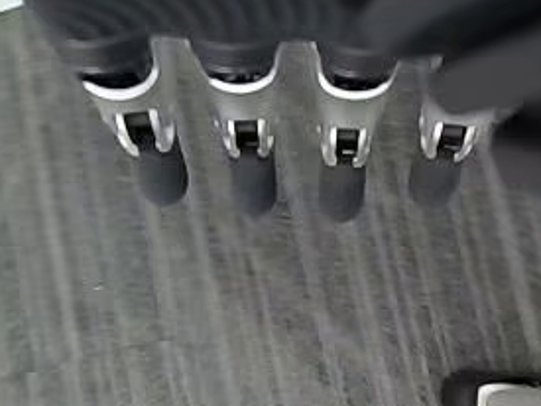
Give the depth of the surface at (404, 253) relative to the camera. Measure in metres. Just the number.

0.642

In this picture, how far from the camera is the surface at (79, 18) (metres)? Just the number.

0.104

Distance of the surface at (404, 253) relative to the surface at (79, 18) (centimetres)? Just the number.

56.9

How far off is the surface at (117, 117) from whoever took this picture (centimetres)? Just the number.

16.9

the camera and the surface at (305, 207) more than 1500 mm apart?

no

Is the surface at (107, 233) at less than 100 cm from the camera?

yes

